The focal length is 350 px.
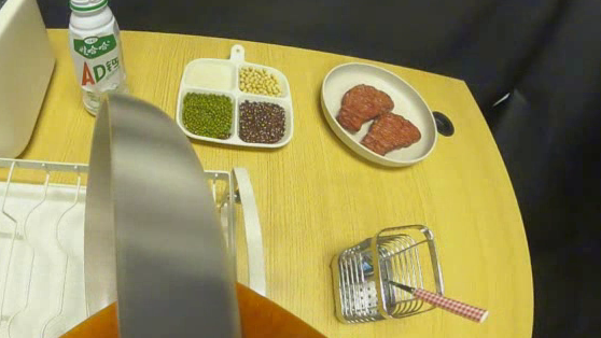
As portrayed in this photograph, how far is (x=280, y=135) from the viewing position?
45.7cm

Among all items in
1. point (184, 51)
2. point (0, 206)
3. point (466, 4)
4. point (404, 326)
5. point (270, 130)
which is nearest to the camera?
point (0, 206)

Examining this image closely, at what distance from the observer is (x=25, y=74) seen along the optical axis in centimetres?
29.1

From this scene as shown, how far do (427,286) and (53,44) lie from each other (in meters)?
0.68

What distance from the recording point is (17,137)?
11.43 inches

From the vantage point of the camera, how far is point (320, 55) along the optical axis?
606 millimetres

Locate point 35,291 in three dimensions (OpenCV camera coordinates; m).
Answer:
(-0.245, 0.146, 0.252)

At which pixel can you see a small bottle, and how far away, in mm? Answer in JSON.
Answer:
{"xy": [96, 50], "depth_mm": 291}

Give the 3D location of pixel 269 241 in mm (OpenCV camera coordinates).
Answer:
(-31, 93, 387)

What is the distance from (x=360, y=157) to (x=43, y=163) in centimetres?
39.4

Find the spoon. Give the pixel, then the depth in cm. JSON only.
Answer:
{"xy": [434, 299], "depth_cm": 29.1}

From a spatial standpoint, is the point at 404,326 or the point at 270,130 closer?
the point at 404,326

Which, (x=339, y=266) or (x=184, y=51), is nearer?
(x=339, y=266)

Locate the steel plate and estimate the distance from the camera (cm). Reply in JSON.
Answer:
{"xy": [164, 285], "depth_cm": 7.4}

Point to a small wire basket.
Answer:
(385,275)

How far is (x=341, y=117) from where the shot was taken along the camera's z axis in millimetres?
498

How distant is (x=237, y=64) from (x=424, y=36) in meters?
0.43

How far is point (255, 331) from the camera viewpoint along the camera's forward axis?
0.10 metres

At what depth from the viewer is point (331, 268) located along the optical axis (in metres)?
0.39

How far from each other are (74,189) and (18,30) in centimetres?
21.7

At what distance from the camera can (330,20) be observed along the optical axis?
0.61 m
